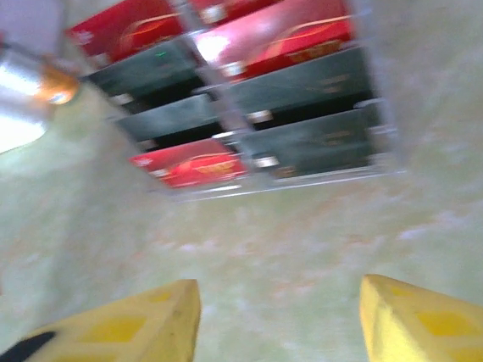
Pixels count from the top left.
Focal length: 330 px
Operator: Slicing the image top to bottom at a point between the red VIP card located at x=141, y=21 and the red credit card located at x=308, y=27, would the red credit card located at x=308, y=27 be in the right or left half?
[1] left
[2] right
Robot: [2]
Operator: If the photo were mistakenly rotated 180 degrees and then flipped left-to-right, which side of centre would the red VIP card located at x=141, y=21 be on, left or right?
[1] left
[2] right
Robot: [1]
